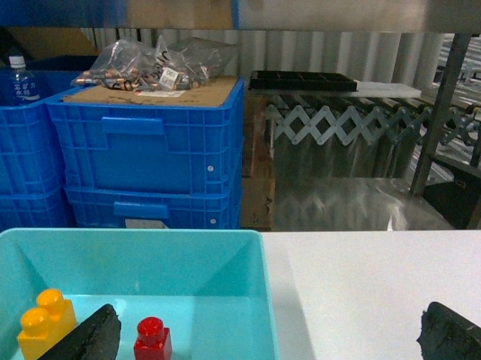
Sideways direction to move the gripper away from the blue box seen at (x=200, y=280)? right
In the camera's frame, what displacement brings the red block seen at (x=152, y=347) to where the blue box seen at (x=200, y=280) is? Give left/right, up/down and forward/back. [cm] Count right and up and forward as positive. 4, 5, 11
